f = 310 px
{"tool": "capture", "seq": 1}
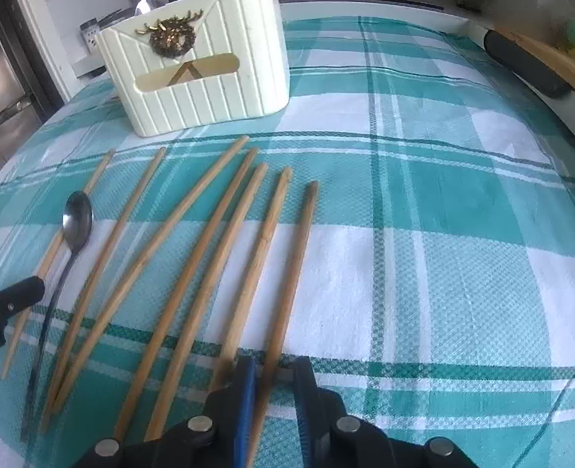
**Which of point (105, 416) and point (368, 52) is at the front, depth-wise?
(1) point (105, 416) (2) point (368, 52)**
(1)

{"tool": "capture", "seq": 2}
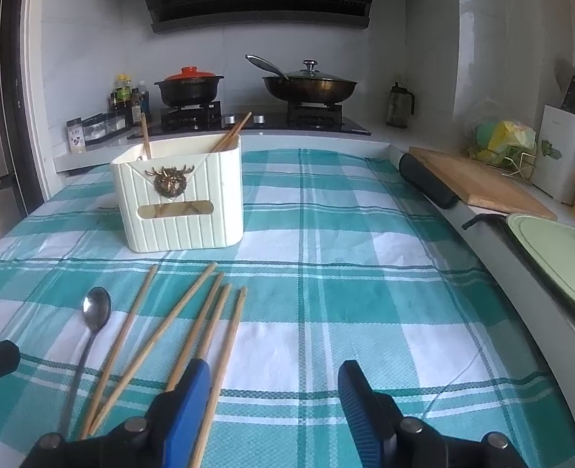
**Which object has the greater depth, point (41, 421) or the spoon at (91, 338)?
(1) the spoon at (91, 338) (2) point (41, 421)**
(1)

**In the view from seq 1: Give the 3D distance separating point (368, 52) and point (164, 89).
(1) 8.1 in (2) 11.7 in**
(2)

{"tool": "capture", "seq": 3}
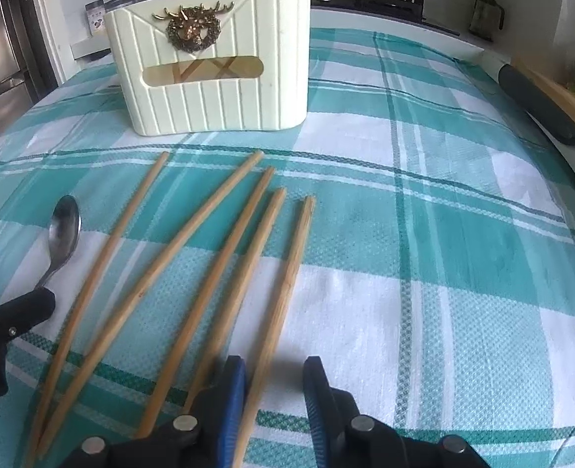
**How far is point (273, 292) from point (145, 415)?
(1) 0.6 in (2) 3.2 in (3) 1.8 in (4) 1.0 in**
(2)

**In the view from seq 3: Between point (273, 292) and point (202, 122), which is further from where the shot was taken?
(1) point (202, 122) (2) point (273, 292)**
(1)

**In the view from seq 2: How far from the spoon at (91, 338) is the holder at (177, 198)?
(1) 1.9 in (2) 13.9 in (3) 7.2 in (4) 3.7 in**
(3)

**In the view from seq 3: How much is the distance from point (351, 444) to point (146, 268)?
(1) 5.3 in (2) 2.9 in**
(1)

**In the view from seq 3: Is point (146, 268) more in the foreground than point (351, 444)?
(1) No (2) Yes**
(1)

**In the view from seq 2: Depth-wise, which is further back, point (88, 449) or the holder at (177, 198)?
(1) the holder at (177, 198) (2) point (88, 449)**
(1)

